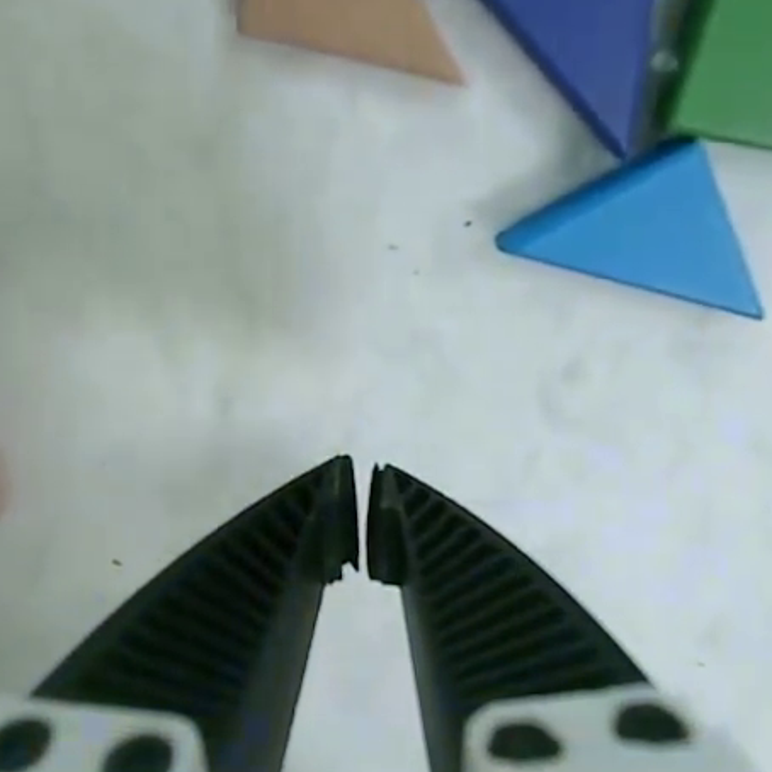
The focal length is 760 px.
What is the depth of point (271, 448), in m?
0.157
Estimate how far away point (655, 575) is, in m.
0.170
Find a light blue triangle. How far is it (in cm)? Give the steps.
Position in the image: (653, 237)
Endpoints: (627, 284), (664, 144)
Size in the image = sqrt((664 - 627)**2 + (284 - 144)**2) = 145 px
Real size ~ 2.3 cm
Distance from the camera = focal length * real size / size in the image = 760 * 2.3 / 145 = 12.1 cm
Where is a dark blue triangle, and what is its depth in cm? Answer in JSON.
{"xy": [577, 29], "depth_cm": 11.3}
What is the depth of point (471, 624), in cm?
9.5
